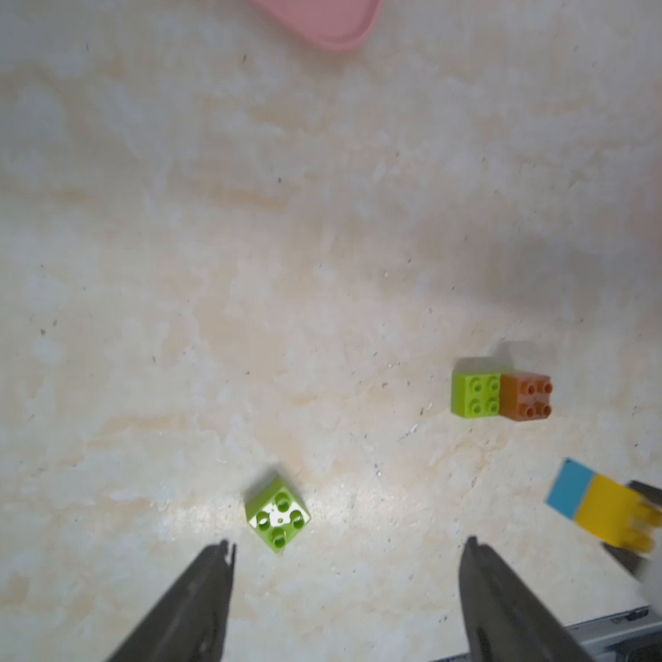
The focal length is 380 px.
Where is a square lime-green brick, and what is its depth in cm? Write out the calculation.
Position in the image: (279, 515)
Endpoints: (258, 494), (296, 535)
Span in pixels = √((296 - 258)² + (535 - 494)²) = 56 px
True span ≈ 3.7 cm
Depth = focal length · true span / span in pixels = 380 · 3.7 / 56 = 25.1 cm
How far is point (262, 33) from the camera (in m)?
0.25
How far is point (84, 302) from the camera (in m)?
0.23
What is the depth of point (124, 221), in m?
0.23
